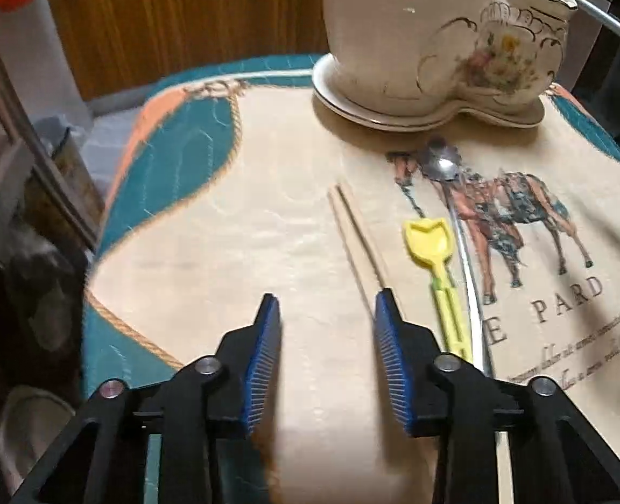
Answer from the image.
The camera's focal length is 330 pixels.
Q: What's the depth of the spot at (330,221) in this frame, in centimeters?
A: 16.5 cm.
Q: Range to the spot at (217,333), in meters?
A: 0.134 m.
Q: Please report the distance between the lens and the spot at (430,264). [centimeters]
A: 15.0 cm.
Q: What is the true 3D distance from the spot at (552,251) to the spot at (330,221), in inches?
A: 5.2 in.
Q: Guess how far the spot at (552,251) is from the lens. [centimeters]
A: 15.6 cm.
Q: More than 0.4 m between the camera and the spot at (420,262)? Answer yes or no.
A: No.
